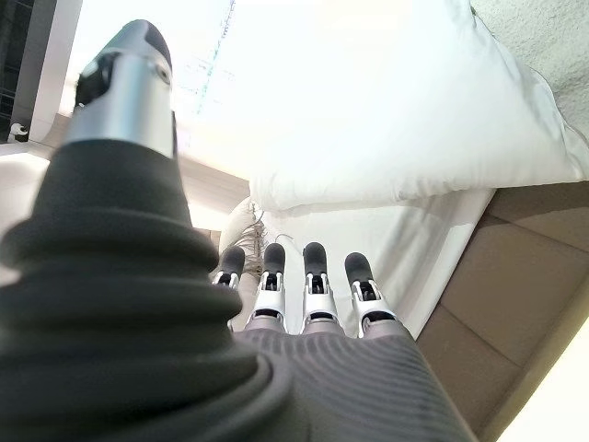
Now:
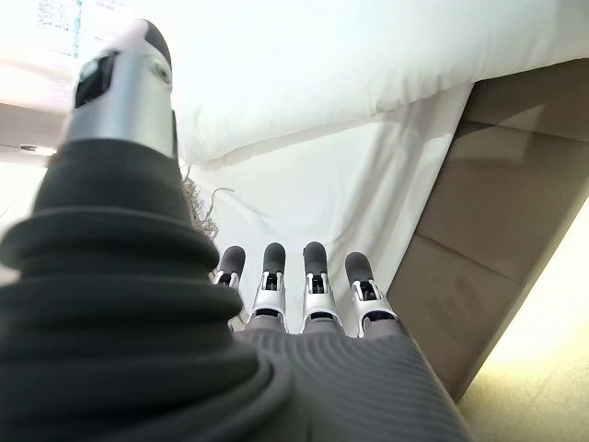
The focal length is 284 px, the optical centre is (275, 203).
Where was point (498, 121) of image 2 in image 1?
[514, 219]
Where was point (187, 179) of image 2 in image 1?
[259, 221]
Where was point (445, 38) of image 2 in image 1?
[450, 155]
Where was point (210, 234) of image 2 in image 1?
hidden
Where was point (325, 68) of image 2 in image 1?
[365, 161]
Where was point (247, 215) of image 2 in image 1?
[298, 260]
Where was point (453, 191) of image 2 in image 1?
[472, 273]
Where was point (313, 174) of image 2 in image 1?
[352, 237]
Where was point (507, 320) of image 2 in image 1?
[511, 404]
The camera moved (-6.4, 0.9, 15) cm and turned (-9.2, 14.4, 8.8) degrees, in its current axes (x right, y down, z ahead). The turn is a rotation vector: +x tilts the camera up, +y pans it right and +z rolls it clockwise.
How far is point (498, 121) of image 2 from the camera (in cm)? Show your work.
In image 1: (514, 219)
Lens distortion: too large to triangulate
Depth: about 43.2 cm
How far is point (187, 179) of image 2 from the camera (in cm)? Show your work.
In image 1: (259, 221)
Lens distortion: small
Corrected for the turn = (259, 221) rotated by (9.2, -14.4, -8.8) degrees = (184, 183)
Parallax in y = 183 - 179 = 4 px, too small to triangulate
Depth: about 133.3 cm
